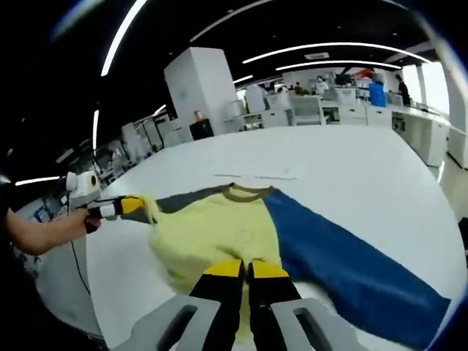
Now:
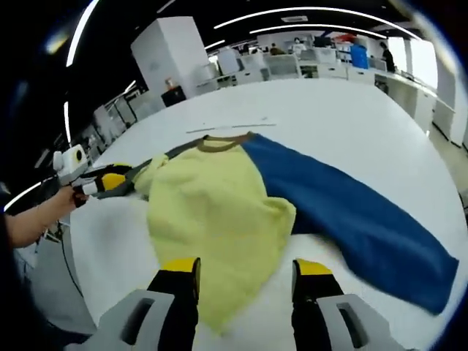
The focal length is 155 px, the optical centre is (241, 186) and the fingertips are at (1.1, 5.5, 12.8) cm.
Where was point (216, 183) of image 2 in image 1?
[236, 233]
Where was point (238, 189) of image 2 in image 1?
[254, 242]
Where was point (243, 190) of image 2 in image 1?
[259, 243]
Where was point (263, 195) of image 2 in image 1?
[276, 251]
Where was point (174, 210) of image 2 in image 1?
[193, 253]
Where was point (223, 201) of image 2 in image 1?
[240, 252]
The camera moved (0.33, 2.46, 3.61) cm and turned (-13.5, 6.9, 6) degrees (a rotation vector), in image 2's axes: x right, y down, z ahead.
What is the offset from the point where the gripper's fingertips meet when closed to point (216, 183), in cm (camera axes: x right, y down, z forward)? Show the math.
Match in image 1: (236, 233)
Lens distortion: too large to triangulate
Depth ≈ 19.8 cm
Right of the camera = (x - centre x) × depth / focal length = (216 - 241) × 19.8 / 155 = -3.2 cm
Down from the camera = (y - centre y) × depth / focal length = (183 - 186) × 19.8 / 155 = -0.4 cm
From the fingertips = (right, down, depth) - fingertips = (-3.2, -0.4, 19.8) - (1.1, 5.5, 12.8) = (-4.3, -5.9, 7.0) cm
If I closed now, would that point be between the fingertips? no
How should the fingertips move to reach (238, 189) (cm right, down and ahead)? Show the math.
Match in image 1: (254, 242)
Lens distortion: too large to triangulate
Depth ≈ 18.8 cm
Right of the camera = (x - centre x) × depth / focal length = (238 - 241) × 18.8 / 155 = -0.4 cm
Down from the camera = (y - centre y) × depth / focal length = (189 - 186) × 18.8 / 155 = 0.4 cm
From the fingertips = (right, down, depth) - fingertips = (-0.4, 0.4, 18.8) - (1.1, 5.5, 12.8) = (-1.5, -5.1, 6.0) cm
If I closed now, would that point be between the fingertips? no
